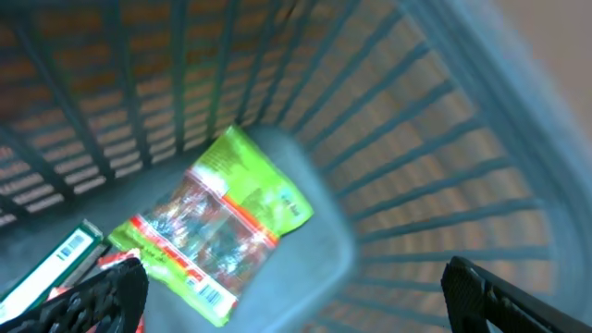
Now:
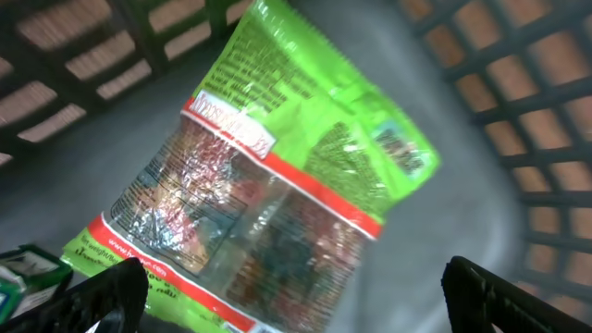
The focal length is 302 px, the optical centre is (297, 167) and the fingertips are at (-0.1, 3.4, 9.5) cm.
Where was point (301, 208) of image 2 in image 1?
[235, 224]
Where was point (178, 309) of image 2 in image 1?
[164, 270]
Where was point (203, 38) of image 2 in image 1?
[200, 142]
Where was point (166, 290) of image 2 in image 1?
[161, 258]
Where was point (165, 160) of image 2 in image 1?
[175, 193]
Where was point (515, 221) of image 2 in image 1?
[354, 252]
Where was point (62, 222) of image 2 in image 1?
[115, 217]
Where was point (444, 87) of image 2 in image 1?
[322, 177]
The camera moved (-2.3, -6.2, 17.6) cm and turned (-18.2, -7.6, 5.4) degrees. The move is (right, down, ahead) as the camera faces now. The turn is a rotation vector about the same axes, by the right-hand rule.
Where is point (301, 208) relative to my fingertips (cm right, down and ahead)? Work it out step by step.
Same point in image 1: (235, 224)
Lens distortion: small
Without the rotation = (235, 224) rotated by (18.2, 7.6, -5.4) degrees = (278, 131)
Parallax in y = 131 - 208 = -77 px
Pixels from centre = 131 - 167 = -36 px
Depth = (focal length * move down - pixels from centre * move ahead) / parallax = (302 * (-6.2) - (-36) * 17.6) / (-77) = (-1872.4 - (-633.6)) / (-77) = -1238.8 / (-77) = 16.1 cm
Right of the camera = (x - centre x) * depth / focal length = (301 - 297) * 16.1 / 302 = 0.2 cm
Down from the camera = (y - centre y) * depth / focal length = (208 - 167) * 16.1 / 302 = 2.2 cm
Offset = (right, down, depth) - fingertips = (0.2, 2.2, 16.1) - (-0.1, 3.4, 9.5) = (0.3, -1.2, 6.6) cm
Between the fingers? no
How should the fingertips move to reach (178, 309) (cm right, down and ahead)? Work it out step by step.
Same point in image 1: (164, 270)
Lens distortion: small
Without the rotation = (164, 270) rotated by (18.2, 7.6, -5.4) degrees = (220, 177)
Parallax in y = 177 - 309 = -132 px
Pixels from centre = 177 - 167 = 10 px
Depth = (focal length * move down - pixels from centre * move ahead) / parallax = (302 * (-6.2) - 10 * 17.6) / (-132) = (-1872.4 - 176) / (-132) = -2048.4 / (-132) = 15.5 cm
Right of the camera = (x - centre x) * depth / focal length = (178 - 297) * 15.5 / 302 = -6.1 cm
Down from the camera = (y - centre y) * depth / focal length = (309 - 167) * 15.5 / 302 = 7.3 cm
Offset = (right, down, depth) - fingertips = (-6.1, 7.3, 15.5) - (-0.1, 3.4, 9.5) = (-6.0, 3.9, 6.0) cm
Between the fingers? no
